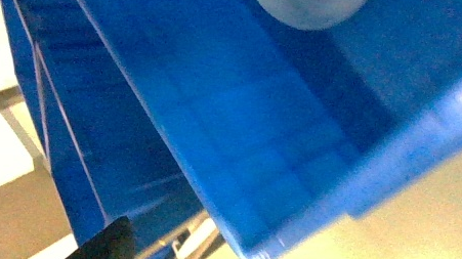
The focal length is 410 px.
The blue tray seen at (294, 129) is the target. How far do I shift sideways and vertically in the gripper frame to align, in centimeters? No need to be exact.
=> You'd move 1cm right and 11cm down.
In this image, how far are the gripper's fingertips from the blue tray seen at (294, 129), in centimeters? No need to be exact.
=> About 27cm straight-line.
